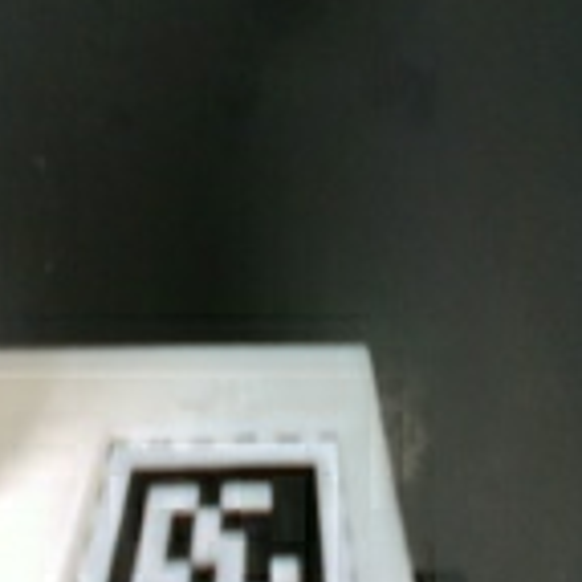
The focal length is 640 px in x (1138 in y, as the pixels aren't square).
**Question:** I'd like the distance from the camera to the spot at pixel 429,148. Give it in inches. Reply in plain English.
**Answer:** In this image, the depth of the spot at pixel 429,148 is roughly 5.2 in.

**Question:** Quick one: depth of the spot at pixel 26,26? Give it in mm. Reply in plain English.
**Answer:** The depth of the spot at pixel 26,26 is 124 mm.

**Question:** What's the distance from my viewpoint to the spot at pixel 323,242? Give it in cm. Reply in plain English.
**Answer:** Measured from the camera, the spot at pixel 323,242 is 13.5 cm away.

